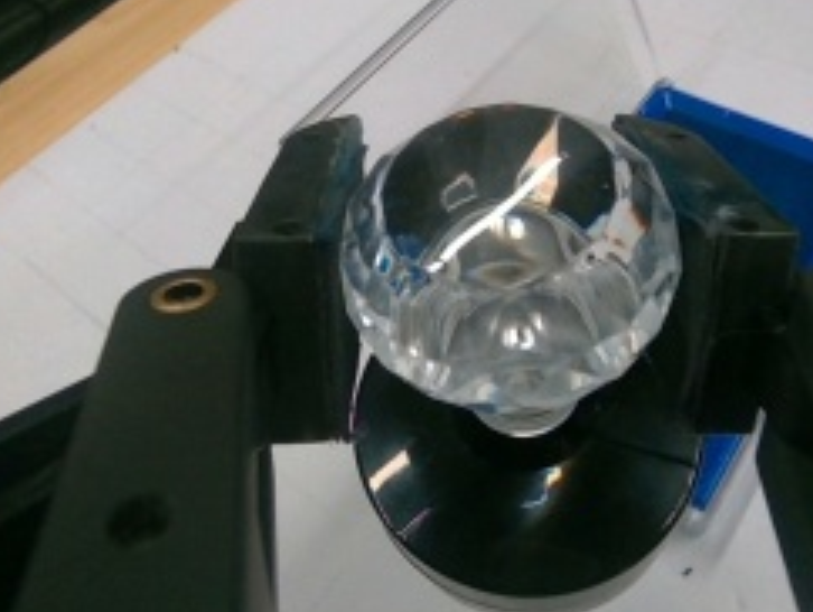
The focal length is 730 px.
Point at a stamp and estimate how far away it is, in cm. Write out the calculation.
Location: (508, 263)
Opposite edges: (407, 381), (614, 133)
Span in the image = √((614 - 407)² + (381 - 133)²) = 323 px
Actual span ≈ 4.2 cm
Distance from the camera = focal length × actual span / span in the image = 730 × 4.2 / 323 = 9.5 cm
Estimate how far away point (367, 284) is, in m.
0.09
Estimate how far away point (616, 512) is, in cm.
9.7
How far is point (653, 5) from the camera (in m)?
0.33
